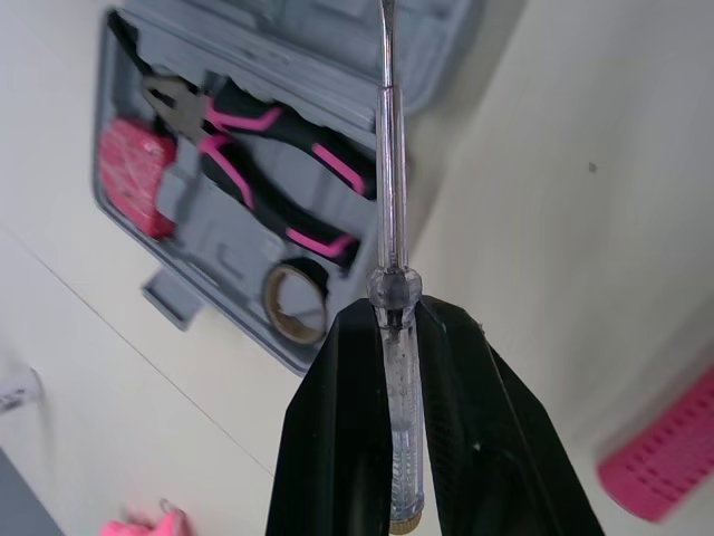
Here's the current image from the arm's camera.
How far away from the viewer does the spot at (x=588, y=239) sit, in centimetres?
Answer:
14.6
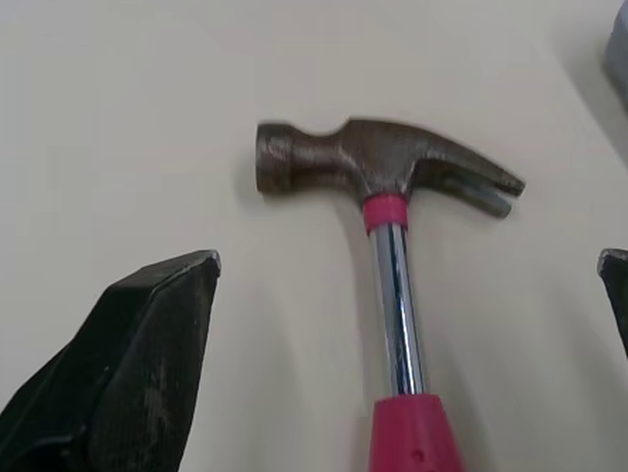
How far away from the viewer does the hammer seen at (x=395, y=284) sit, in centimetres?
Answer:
13.9
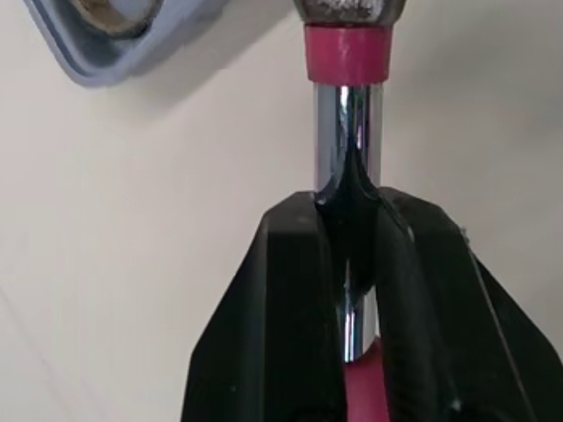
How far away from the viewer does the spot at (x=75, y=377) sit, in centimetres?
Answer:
24.4
